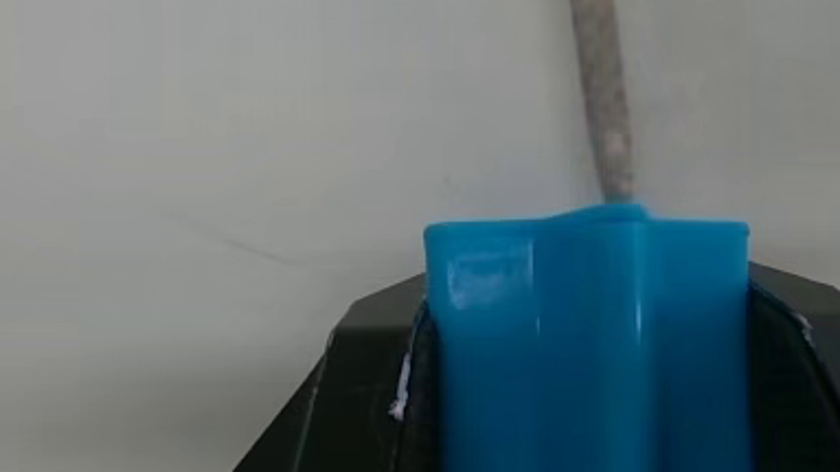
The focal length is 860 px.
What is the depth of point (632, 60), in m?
0.105
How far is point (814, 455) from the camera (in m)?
0.067
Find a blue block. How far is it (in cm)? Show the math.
Location: (595, 361)
Opposite edges: (441, 375), (744, 369)
Size in the image = √((744 − 441)² + (375 − 369)²) = 303 px
Actual size ≈ 2.9 cm
Distance = focal length × actual size ÷ size in the image = 860 × 2.9 ÷ 303 = 8.2 cm
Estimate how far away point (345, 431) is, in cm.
6.7
